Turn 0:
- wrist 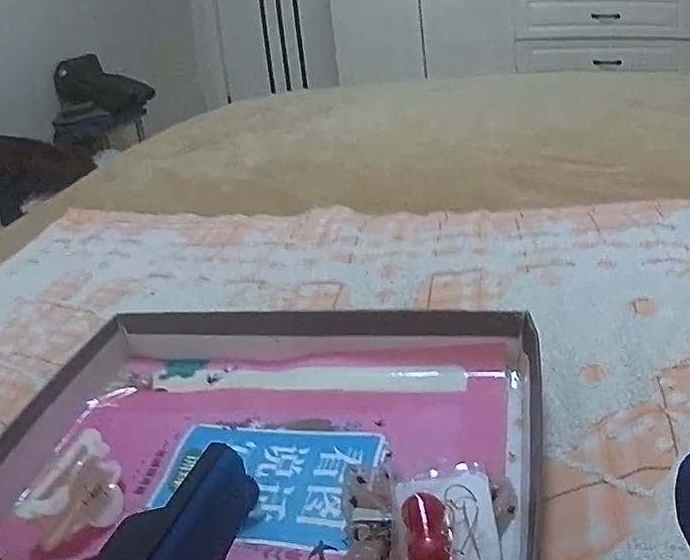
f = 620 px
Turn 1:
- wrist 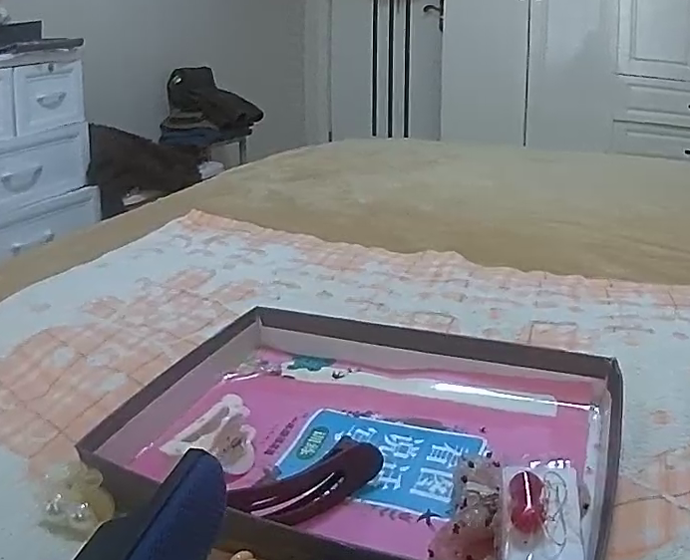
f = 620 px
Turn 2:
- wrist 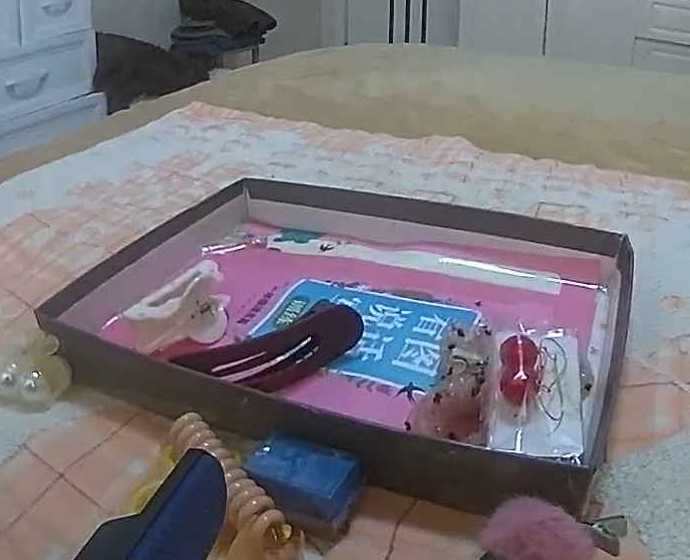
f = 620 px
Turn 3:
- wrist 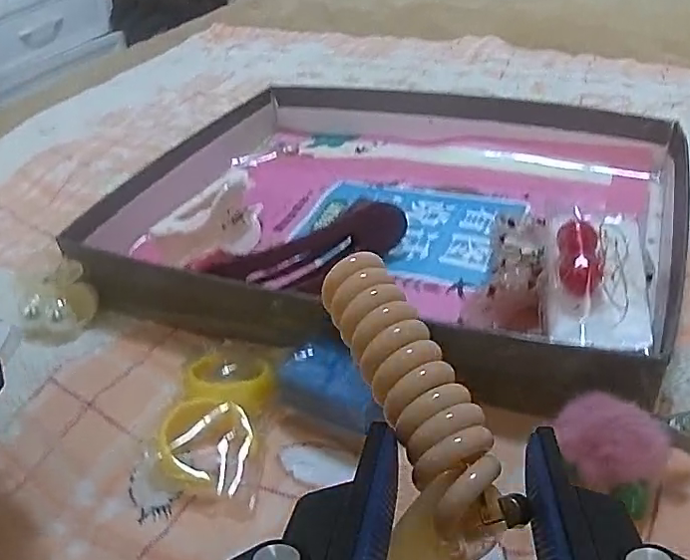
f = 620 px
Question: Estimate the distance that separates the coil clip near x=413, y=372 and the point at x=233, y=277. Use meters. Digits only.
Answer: 0.167

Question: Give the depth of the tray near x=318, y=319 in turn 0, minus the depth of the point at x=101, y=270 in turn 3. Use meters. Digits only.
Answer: 0.109

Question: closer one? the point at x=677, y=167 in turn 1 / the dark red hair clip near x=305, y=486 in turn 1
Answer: dark red hair clip near x=305, y=486 in turn 1

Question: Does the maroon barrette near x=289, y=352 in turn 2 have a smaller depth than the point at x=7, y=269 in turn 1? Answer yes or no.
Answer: Yes.

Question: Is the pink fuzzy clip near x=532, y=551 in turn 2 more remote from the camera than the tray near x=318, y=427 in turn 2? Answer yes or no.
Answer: No.

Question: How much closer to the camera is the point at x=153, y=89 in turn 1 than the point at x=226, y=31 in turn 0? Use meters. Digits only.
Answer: 0.837

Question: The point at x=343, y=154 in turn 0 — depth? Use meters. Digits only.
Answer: 0.950

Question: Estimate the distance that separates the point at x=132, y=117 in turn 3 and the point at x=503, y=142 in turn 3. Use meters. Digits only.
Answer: 0.368

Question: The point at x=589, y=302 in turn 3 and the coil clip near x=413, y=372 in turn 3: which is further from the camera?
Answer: point at x=589, y=302 in turn 3

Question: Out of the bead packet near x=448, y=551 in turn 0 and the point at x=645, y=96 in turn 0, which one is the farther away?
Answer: point at x=645, y=96 in turn 0

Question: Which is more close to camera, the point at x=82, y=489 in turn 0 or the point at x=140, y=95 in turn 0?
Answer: point at x=82, y=489 in turn 0

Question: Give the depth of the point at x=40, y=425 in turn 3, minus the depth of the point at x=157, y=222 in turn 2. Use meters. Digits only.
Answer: -0.272

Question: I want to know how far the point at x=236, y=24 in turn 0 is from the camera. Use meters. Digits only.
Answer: 3.253

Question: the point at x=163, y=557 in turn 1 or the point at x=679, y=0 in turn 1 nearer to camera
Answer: point at x=163, y=557 in turn 1

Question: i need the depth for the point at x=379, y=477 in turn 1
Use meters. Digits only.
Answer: 0.364

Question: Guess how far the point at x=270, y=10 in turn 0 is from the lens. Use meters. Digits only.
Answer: 3.159

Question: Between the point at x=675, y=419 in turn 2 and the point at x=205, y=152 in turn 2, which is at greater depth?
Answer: point at x=205, y=152 in turn 2

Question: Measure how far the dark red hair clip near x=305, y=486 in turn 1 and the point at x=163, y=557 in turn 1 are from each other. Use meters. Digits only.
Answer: 0.254

